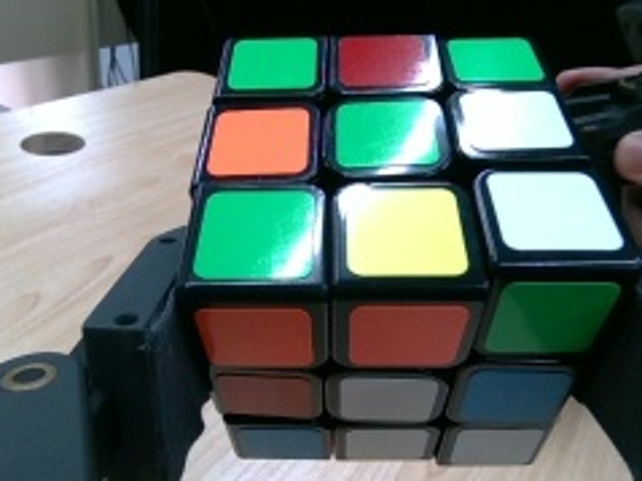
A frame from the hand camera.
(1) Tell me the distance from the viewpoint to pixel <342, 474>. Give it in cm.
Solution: 23.9
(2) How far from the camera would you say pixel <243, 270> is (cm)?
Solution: 8.0
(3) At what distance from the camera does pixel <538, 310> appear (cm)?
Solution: 8.0
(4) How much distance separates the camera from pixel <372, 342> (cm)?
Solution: 8.4
